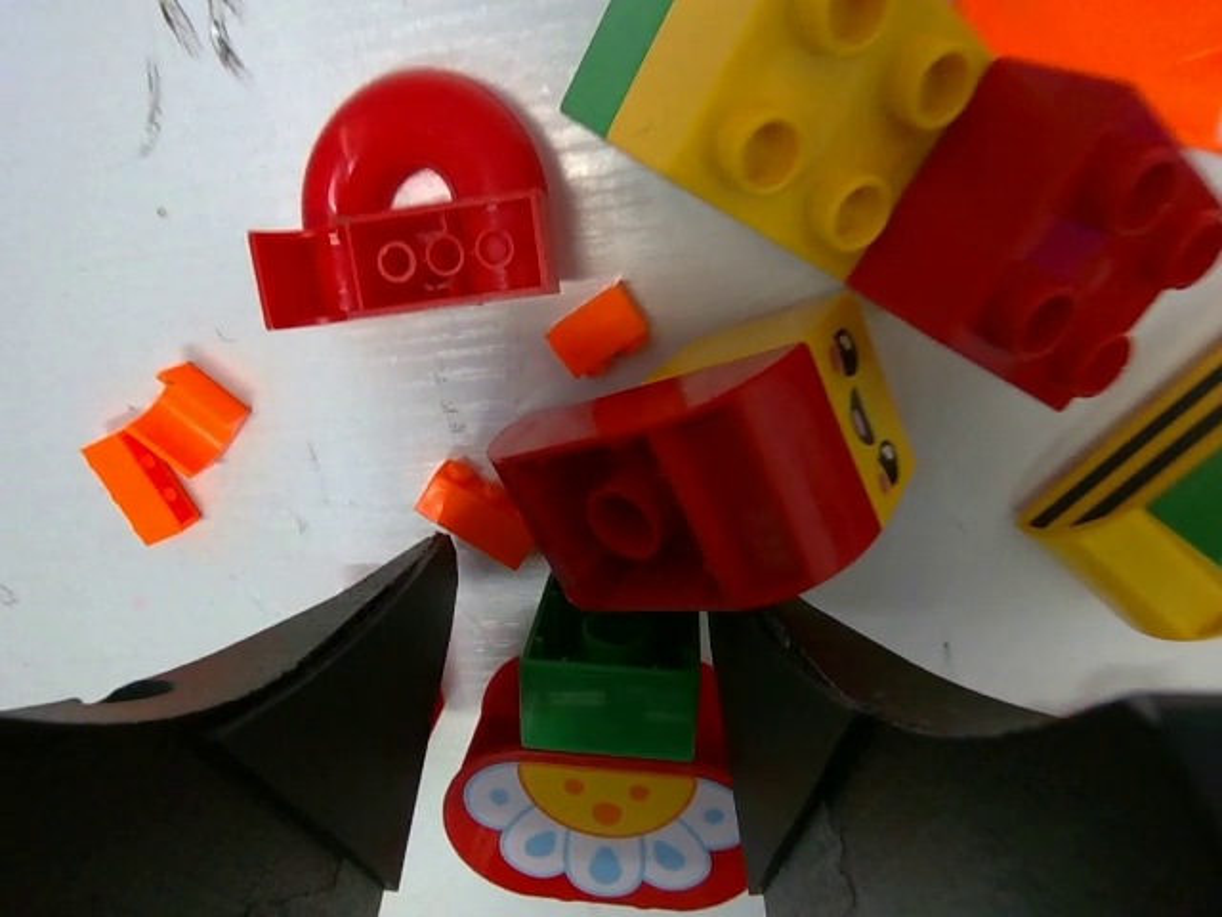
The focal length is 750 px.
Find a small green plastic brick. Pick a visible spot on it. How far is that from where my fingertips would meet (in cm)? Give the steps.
Where the fingertips would meet: pixel (578, 552), depth ≈ 14.9 cm
Small green plastic brick: pixel (608, 677), depth ≈ 12.9 cm
Forward = object depth − fingertip depth = 12.9 − 14.9 = -2.0 cm
Right of the fingertips ≈ 0.6 cm
Down from the fingertips ≈ 1.9 cm
Straight-line distance = √(forward² + right² + down²) = √((-2.0)² + 0.6² + 1.9²) = 2.8 cm
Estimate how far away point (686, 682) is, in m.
0.127
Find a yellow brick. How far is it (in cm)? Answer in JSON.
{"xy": [795, 113], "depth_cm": 8.2}
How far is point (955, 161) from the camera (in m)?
0.090
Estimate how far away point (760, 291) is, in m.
0.132
